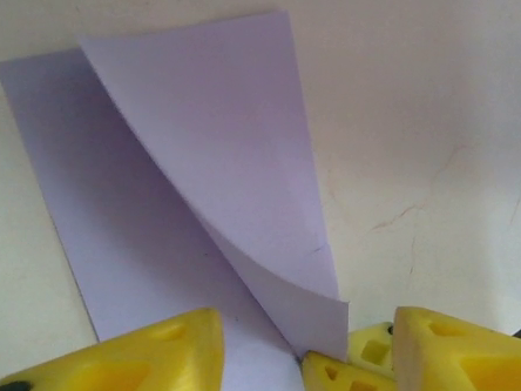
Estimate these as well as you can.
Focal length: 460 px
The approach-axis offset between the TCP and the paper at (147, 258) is 4.9 cm.
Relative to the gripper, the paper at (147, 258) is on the left.
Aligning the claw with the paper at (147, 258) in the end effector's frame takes 5.1 cm left and 2.0 cm down.
